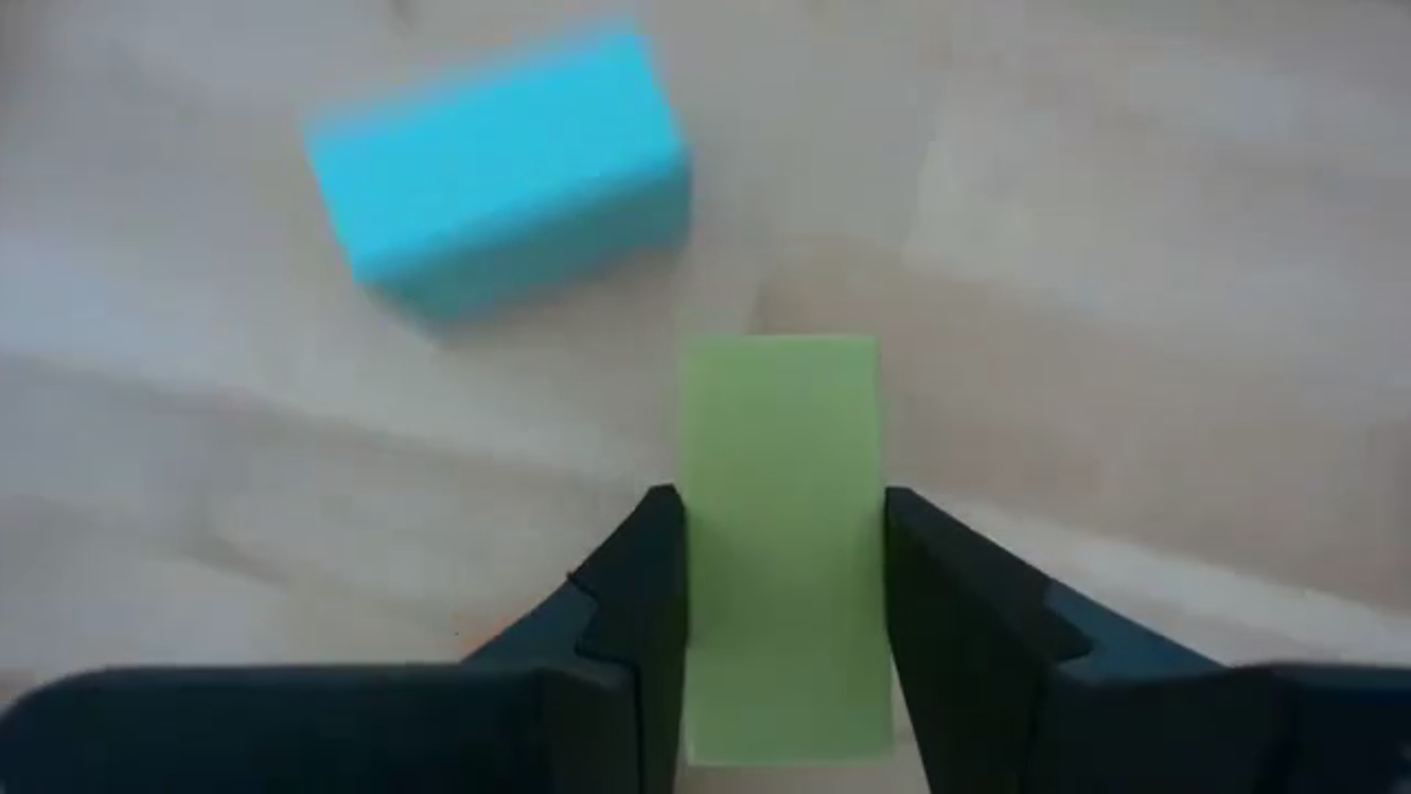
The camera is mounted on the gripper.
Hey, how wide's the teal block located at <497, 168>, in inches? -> 1.5 in.
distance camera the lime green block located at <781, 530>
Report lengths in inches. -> 4.1 in.
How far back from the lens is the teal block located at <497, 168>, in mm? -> 121 mm.
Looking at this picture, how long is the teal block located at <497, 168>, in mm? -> 60 mm.
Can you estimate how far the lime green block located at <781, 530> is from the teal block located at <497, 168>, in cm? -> 7.7 cm.
